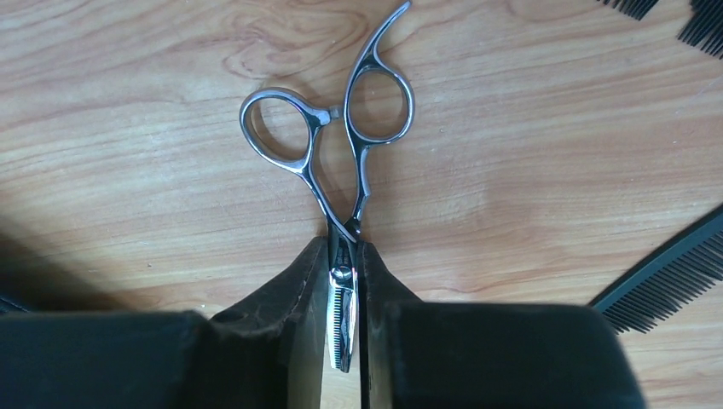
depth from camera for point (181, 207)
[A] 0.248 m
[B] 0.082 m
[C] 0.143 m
C

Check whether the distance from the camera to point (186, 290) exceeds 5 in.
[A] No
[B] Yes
B

